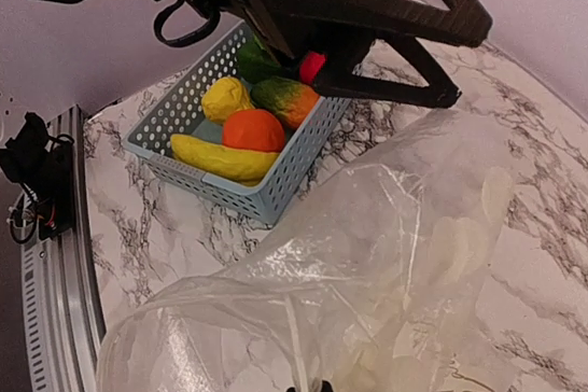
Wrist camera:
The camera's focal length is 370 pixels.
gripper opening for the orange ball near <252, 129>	7.0 centimeters
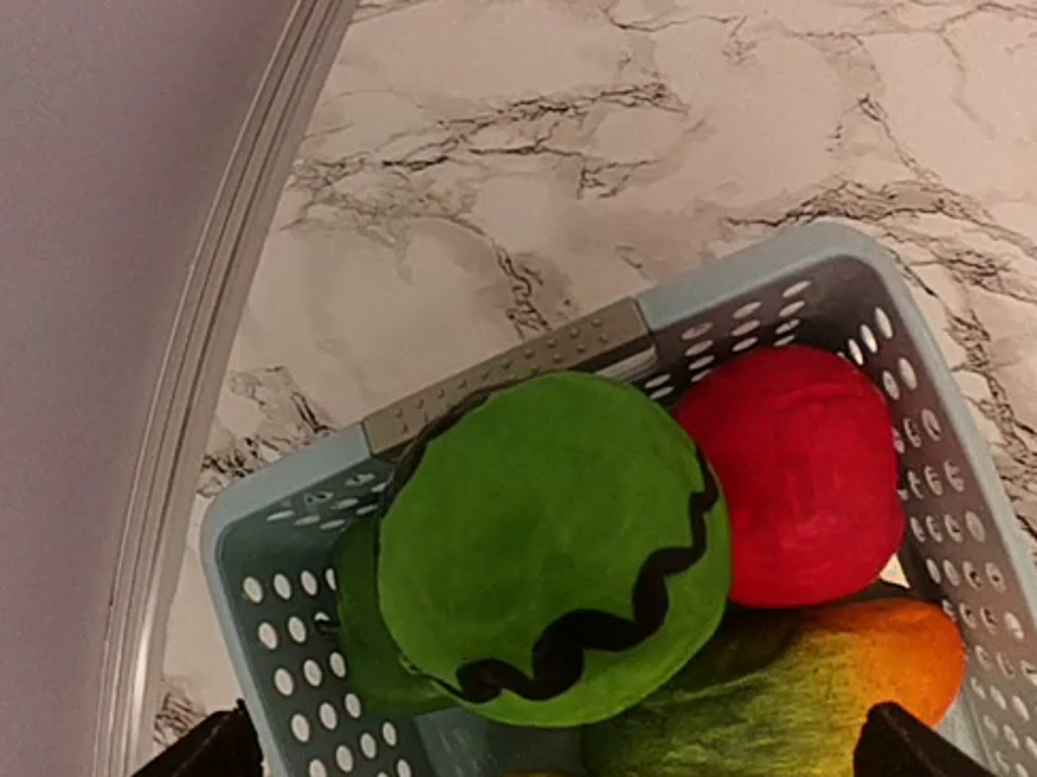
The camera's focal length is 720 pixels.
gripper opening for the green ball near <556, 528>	7.3 centimeters
